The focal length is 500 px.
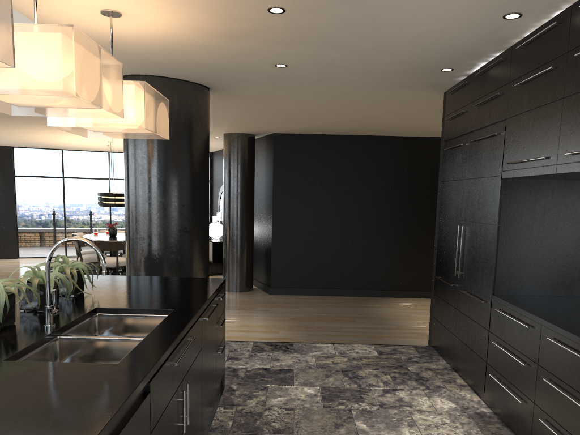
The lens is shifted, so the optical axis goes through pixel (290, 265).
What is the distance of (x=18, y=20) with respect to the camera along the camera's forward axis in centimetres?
415

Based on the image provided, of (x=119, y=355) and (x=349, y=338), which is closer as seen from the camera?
(x=119, y=355)

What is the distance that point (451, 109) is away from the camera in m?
4.58

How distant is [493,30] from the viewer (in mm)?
3085

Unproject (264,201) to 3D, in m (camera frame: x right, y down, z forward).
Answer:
(-0.44, -1.13, 8.82)

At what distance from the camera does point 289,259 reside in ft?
28.2

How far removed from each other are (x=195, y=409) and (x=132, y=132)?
1777mm

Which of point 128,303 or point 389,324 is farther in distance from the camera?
point 389,324

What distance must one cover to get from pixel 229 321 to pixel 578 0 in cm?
522

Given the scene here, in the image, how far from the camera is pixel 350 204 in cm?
846

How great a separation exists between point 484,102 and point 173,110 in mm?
2684

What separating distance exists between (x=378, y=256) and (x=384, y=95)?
386cm

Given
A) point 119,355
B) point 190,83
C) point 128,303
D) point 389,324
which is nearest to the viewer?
point 119,355

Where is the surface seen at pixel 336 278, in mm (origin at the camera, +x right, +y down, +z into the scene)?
(807, 224, 8639)

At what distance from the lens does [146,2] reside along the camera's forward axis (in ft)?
9.10

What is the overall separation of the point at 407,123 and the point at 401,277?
2.76 m

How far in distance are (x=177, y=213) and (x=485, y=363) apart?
2.98 meters

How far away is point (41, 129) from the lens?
869 centimetres

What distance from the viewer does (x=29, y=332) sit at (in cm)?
220

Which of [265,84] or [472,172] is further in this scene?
[265,84]

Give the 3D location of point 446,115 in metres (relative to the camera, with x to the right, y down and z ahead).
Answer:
(1.48, -1.42, 4.74)

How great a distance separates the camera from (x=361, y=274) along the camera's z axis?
28.3ft

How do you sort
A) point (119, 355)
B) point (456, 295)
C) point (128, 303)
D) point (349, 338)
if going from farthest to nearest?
point (349, 338) → point (456, 295) → point (128, 303) → point (119, 355)
